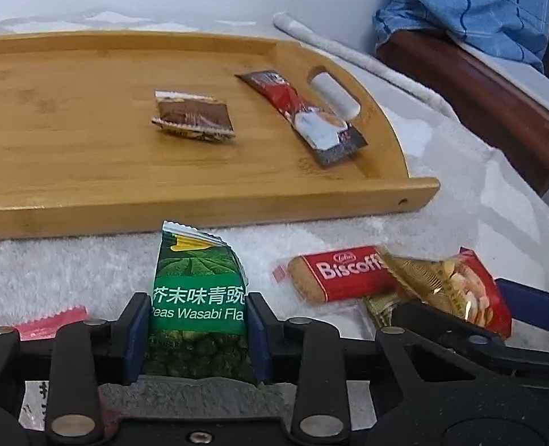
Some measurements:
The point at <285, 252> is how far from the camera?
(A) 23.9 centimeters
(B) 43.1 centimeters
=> A
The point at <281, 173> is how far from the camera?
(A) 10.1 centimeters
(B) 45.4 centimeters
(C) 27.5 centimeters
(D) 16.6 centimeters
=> C
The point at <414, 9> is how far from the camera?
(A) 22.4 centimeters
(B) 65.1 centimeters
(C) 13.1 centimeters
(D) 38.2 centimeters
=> B
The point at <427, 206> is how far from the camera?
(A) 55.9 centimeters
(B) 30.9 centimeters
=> B
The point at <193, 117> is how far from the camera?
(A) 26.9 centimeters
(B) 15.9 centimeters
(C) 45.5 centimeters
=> A
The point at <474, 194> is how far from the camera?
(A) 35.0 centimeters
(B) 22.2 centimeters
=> A
